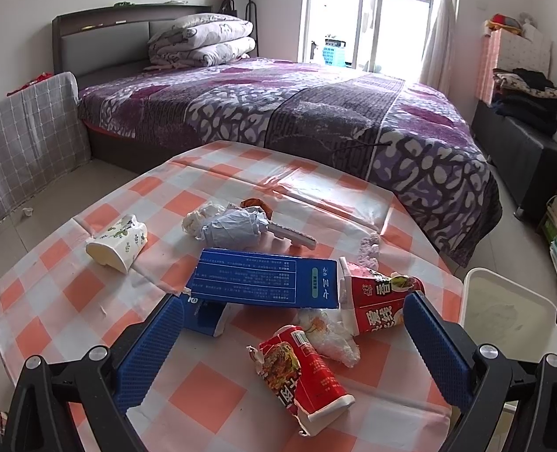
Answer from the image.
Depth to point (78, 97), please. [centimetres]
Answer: 99.5 centimeters
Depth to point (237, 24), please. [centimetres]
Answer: 158.0 centimeters
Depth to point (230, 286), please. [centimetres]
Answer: 25.7 centimeters
